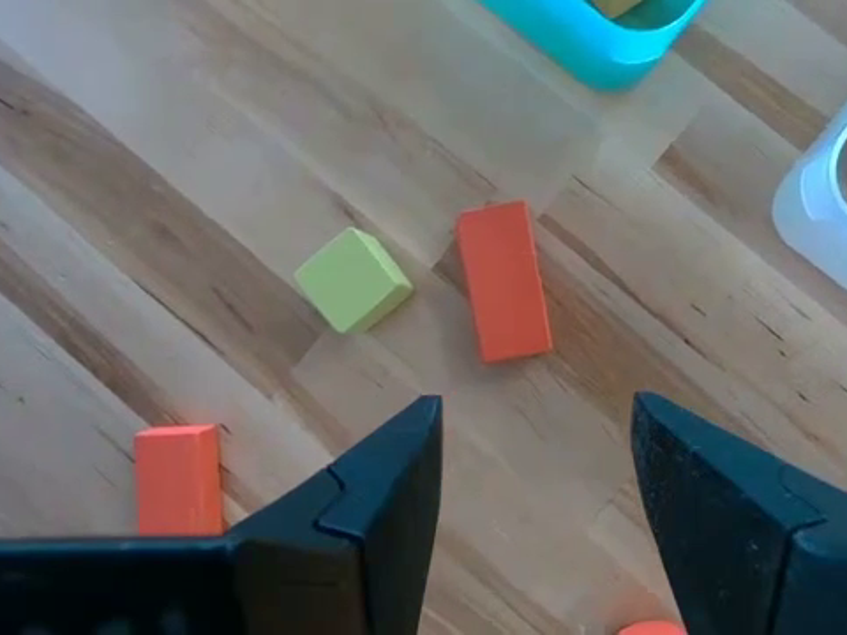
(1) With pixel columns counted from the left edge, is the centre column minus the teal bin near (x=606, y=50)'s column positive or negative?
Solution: Negative.
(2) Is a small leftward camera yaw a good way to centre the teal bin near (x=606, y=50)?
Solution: No.
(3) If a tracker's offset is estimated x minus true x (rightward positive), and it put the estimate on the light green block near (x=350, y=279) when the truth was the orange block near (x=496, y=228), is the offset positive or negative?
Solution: Negative.
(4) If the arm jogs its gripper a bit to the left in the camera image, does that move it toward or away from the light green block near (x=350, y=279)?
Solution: Toward.
